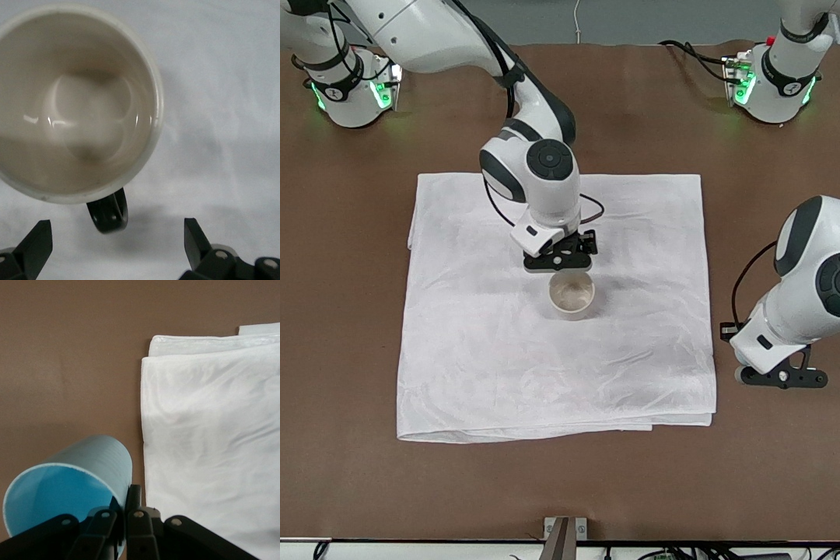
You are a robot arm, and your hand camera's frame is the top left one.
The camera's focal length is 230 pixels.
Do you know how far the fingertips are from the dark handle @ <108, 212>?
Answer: about 1.7 in
